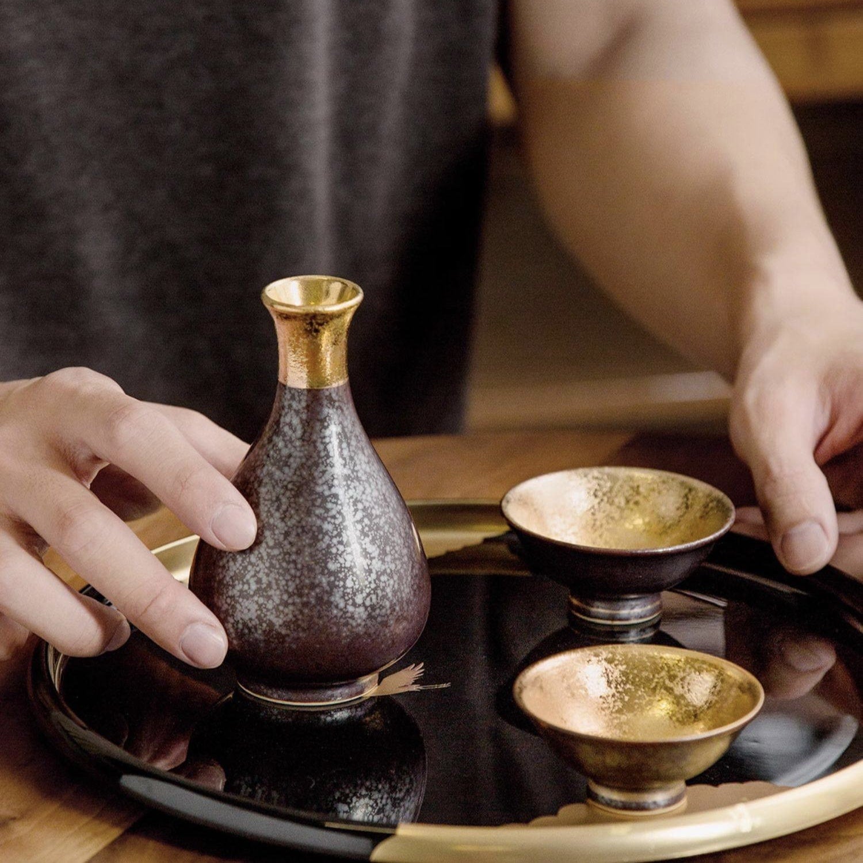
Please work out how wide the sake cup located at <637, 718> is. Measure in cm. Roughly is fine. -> 7 centimetres
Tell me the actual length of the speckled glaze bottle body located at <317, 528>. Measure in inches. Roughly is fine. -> 5 inches
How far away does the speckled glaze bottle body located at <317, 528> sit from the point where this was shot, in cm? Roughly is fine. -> 54 centimetres
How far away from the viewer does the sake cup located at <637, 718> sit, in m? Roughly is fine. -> 0.53 metres
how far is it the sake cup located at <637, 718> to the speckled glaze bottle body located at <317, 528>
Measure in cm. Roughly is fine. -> 12 centimetres
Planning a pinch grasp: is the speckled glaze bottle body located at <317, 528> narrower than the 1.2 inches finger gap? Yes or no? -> no
